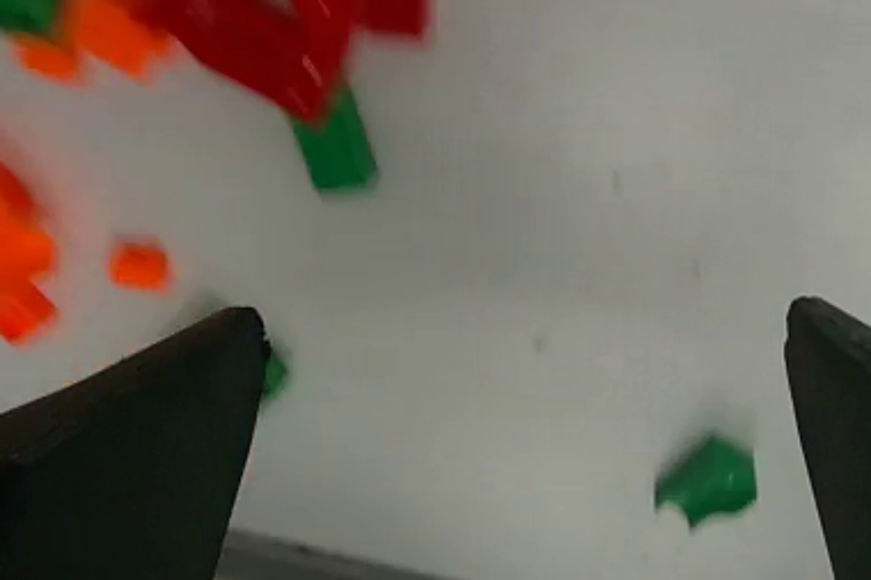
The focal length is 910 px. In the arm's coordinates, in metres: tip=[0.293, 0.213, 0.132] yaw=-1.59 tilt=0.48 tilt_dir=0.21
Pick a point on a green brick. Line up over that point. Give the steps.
Green brick: at (707, 475)
Going straight down, the gripper lands at: (582, 119)
Offset right in the picture ≈ 0.040 m
Offset up in the picture ≈ -0.120 m
Picture right, in the arm's axes = (cos(yaw), sin(yaw)) = (cos(-1.59), sin(-1.59)) = (-0.019, -1.000)
Picture up, in the arm's axes = (-sin(yaw), cos(yaw)) = (1.000, -0.019)
Move = offset right × picture right + offset up × picture up = 0.040 × (-0.019, -1.000) + (-0.120) × (1.000, -0.019) = (-0.121, -0.038) m
New position = tip + move = (0.293, 0.213) + (-0.121, -0.038) = (0.172, 0.175) m
Distance to move = √((-0.121)² + (-0.038)²) = 0.127 m
Already lined up (within 0.02 m)? 0.127 ≥ 0.02, so no
